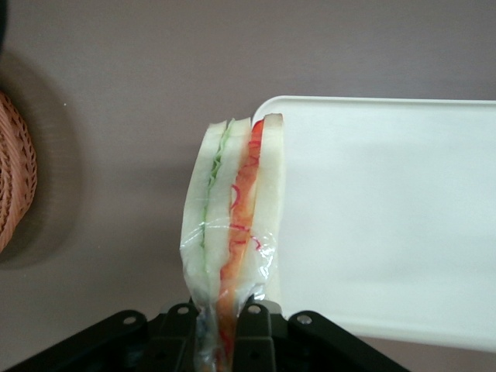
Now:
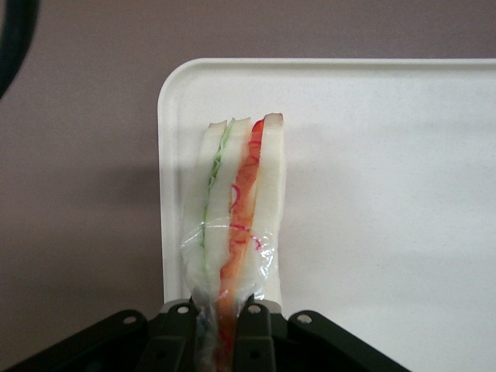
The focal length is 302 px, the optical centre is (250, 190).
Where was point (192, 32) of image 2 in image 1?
[273, 78]
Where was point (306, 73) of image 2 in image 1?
[349, 107]
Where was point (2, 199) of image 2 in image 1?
[133, 185]
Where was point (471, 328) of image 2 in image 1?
[455, 282]
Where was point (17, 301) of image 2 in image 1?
[138, 257]
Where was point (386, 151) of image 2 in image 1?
[401, 160]
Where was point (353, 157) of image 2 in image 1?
[378, 163]
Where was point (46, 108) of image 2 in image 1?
[169, 125]
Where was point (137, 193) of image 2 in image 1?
hidden
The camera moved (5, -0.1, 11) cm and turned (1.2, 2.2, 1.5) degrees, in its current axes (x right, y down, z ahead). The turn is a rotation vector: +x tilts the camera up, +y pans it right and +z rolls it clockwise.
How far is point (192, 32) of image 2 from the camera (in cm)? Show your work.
In image 1: (273, 78)
Lens distortion: small
Corrected for the turn = (273, 78) rotated by (-1.2, -2.2, -1.5) degrees = (258, 85)
Parallax in x = 258 − 192 = 66 px
Pixels from centre = 258 − 250 = 8 px
Depth = (focal length × move right − pixels from centre × move ahead) / parallax = (302 × 5 − 8 × 11) / 66 = (1510 − 88) / 66 = 1422 / 66 = 21.5 cm
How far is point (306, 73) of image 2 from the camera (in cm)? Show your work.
In image 1: (349, 107)
Lens distortion: small
Corrected for the turn = (349, 107) rotated by (-1.2, -2.2, -1.5) degrees = (334, 112)
Parallax in y = 112 − 73 = 39 px
Pixels from centre = 112 − 190 = -78 px
Depth = (focal length × move down − pixels from centre × move ahead) / parallax = (302 × (-0.1) − (-78) × 11) / 39 = (-30.2 − (-858)) / 39 = 827.8 / 39 = 21.2 cm
